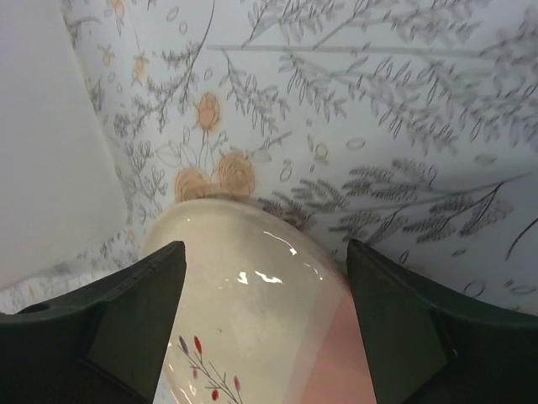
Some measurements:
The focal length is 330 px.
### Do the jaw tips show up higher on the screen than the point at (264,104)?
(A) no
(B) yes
A

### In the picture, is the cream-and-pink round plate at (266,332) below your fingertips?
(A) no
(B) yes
B

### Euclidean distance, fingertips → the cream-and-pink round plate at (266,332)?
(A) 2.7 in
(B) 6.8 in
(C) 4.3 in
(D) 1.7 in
A

